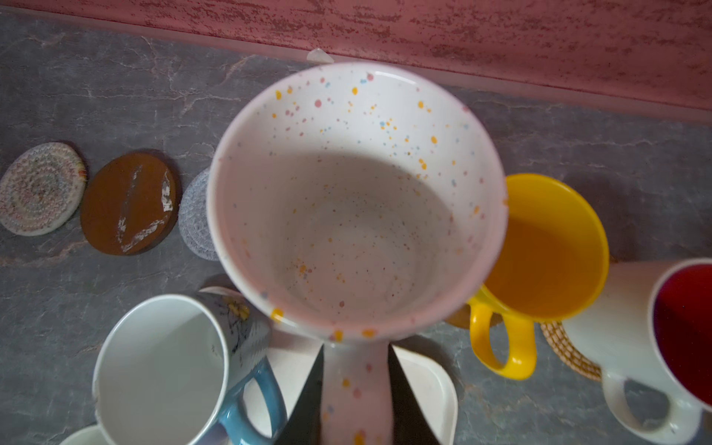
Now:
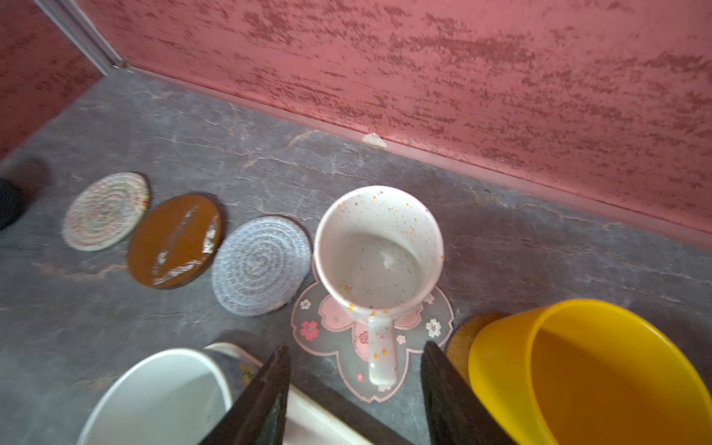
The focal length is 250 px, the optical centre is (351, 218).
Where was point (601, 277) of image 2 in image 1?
[542, 158]
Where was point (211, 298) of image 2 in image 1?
[186, 252]
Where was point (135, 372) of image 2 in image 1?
[124, 324]
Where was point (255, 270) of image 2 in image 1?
hidden
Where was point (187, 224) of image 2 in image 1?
[137, 186]
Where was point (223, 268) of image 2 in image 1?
[189, 222]
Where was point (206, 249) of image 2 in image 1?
[166, 207]
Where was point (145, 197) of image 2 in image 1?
[79, 167]
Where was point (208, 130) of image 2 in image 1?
[128, 75]
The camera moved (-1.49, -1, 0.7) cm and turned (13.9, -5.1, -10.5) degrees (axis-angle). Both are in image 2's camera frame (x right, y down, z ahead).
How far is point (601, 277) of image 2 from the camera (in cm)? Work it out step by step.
Same point in image 1: (542, 158)
Lens distortion: small
Corrected for the turn = (542, 158) rotated by (-13.9, 5.1, 10.5) degrees = (580, 257)
Shift in x = 580 - 601 = -21 px
Pixels from centre = 580 - 351 = 229 px
Depth = (focal length * move right - pixels from centre * move ahead) / shift = (250 * (-1.49) - 229 * 0.7) / (-21) = (-372.5 - 160.3) / (-21) = -532.8 / (-21) = 25.4 cm
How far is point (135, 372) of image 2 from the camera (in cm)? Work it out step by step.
Same point in image 1: (124, 324)
Lens distortion: small, but non-square pixels can throw off triangulation
Estimated depth ≈ 14.3 cm
